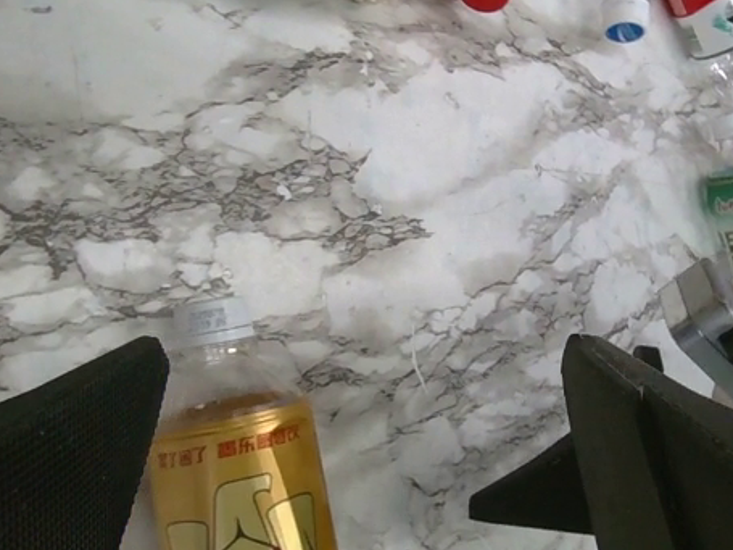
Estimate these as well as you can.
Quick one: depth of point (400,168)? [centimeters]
38.4
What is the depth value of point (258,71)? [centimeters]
34.0
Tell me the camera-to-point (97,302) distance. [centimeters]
29.1
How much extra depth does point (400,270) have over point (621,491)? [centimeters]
26.4
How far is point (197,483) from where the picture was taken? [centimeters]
25.8
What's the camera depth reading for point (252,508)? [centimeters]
25.6
